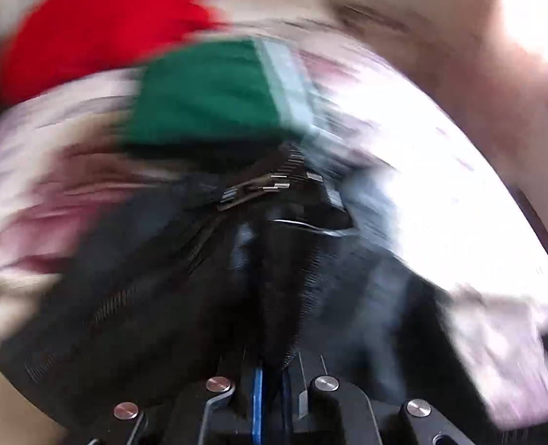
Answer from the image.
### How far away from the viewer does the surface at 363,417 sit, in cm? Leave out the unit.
5.7

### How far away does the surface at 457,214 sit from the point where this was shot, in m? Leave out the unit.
0.398

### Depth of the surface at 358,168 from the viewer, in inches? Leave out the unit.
17.6

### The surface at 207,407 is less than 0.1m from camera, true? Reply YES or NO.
YES

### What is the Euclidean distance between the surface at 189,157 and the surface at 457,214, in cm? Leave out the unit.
41.3

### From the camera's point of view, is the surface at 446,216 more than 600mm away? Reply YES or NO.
NO

